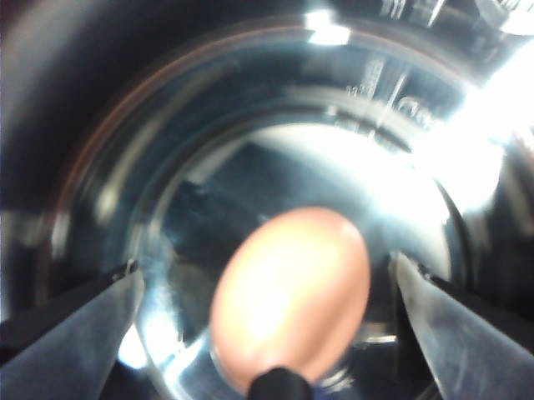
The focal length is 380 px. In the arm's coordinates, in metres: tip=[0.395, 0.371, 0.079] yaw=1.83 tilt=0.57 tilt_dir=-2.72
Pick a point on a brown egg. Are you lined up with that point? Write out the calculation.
Brown egg: pixel (289, 300)
Going straight down, the gripper lands at: (273, 271)
Gap right in the image ≈ 0.007 m
Gap up in the image ≈ -0.008 m
Image right, in the arm's axes = (cos(yaw), sin(yaw)) = (cos(1.83), sin(1.83)) = (-0.256, 0.967)
Image up, in the arm's axes = (-sin(yaw), cos(yaw)) = (-0.967, -0.256)
Move = gap right × image right + gap up × image up = 0.007 × (-0.256, 0.967) + (-0.008) × (-0.967, -0.256) = (0.006, 0.009) m
Goal = tip + move = (0.395, 0.371) + (0.006, 0.009) = (0.401, 0.380) m
Distance to move = √(0.006² + 0.009²) = 0.011 m
Lined up (within 0.02 m)? 0.011 < 0.02, so yes
